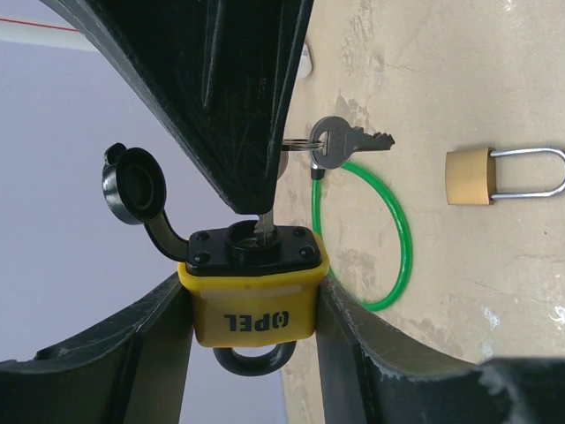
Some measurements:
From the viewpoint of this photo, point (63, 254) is 62 centimeters away.
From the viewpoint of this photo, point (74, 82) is 64 centimeters away.
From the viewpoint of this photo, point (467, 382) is 4 centimeters away.
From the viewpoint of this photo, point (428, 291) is 45 centimeters away.
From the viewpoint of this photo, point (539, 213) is 35 centimeters away.
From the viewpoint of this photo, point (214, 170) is 11 centimeters away.
